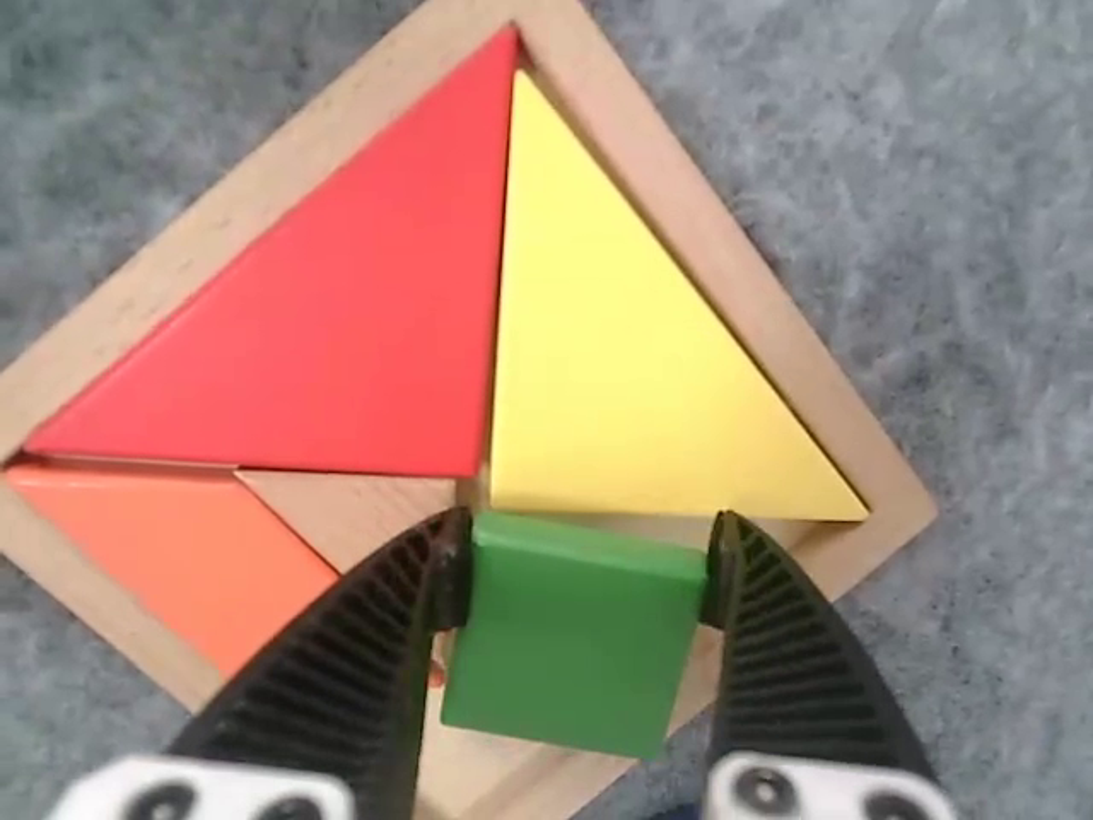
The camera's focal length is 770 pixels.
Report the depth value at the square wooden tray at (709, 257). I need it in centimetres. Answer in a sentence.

The square wooden tray at (709, 257) appears at a camera distance of 12.6 cm.

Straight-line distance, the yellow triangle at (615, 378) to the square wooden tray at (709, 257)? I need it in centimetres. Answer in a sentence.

The real-world distance between the yellow triangle at (615, 378) and the square wooden tray at (709, 257) is approximately 2.5 cm.

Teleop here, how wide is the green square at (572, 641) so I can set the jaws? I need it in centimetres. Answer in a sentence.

The span of the green square at (572, 641) from edge to edge is 3.4 cm.

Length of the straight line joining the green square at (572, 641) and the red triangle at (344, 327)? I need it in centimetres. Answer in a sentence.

A string stretched from the green square at (572, 641) to the red triangle at (344, 327) would measure 6.0 cm.

